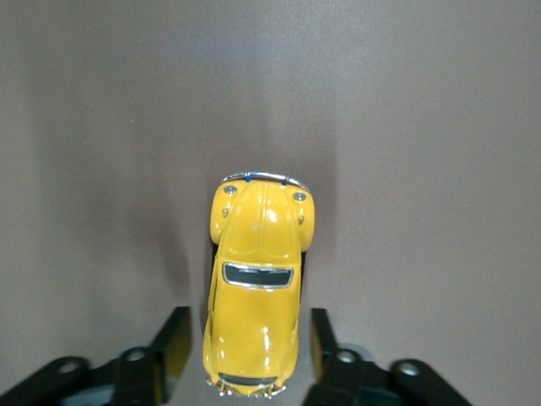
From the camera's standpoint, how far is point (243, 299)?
0.450 feet

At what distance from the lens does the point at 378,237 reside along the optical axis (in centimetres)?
17.4

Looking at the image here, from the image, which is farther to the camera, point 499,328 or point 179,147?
point 499,328

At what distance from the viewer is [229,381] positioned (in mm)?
144

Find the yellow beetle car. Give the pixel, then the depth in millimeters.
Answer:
(256, 292), 137 millimeters

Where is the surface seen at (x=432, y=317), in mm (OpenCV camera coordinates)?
(88, 62, 182)

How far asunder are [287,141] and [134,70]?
0.078m

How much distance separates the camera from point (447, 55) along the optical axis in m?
0.162

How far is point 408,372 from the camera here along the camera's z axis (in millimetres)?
103

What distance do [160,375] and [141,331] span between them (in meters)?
0.065

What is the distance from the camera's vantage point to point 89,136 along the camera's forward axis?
6.31 inches

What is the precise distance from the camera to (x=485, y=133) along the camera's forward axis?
168 mm

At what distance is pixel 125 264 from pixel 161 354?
0.065m

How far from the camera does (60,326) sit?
0.173 metres

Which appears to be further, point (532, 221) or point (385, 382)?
point (532, 221)

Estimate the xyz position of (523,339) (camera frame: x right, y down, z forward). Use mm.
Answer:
(142, 77, 186)

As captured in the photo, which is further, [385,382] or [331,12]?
[331,12]

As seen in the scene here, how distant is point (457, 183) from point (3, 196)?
8.85 inches
